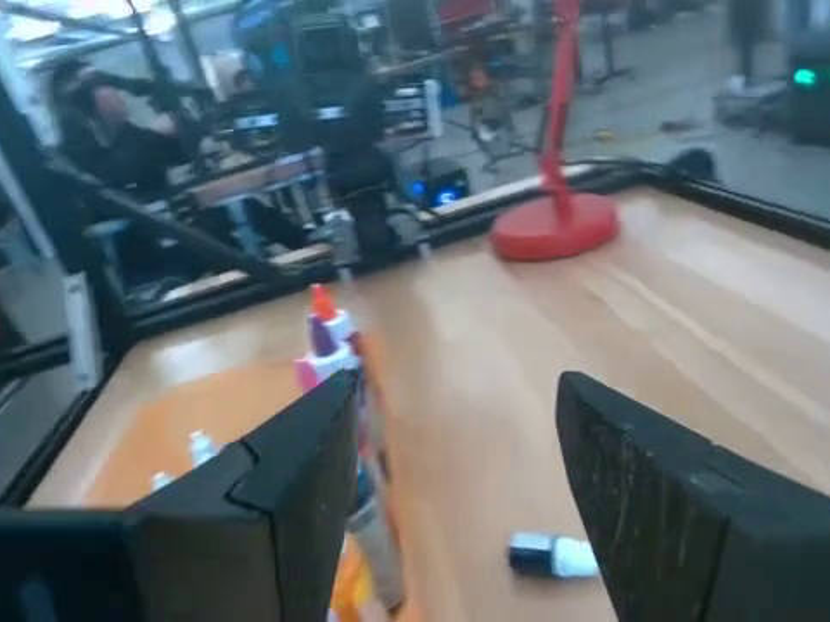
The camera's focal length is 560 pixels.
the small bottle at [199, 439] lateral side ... left
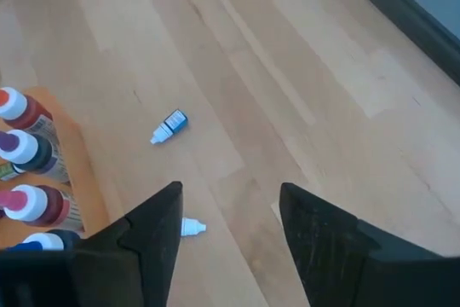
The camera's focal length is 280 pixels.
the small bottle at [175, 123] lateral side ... left
